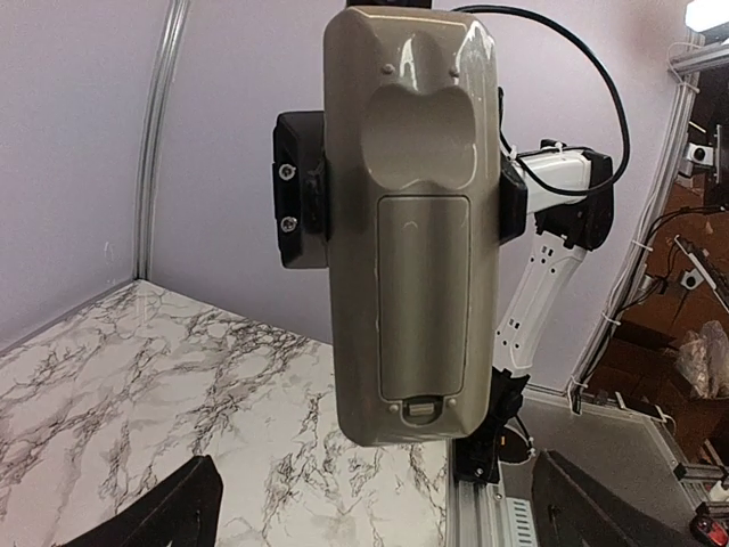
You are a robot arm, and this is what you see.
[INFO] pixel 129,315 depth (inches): 25.1
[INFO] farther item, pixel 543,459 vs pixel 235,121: pixel 235,121
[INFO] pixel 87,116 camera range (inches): 20.4
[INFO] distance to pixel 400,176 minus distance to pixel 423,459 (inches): -16.3
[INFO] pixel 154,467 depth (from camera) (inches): 14.6
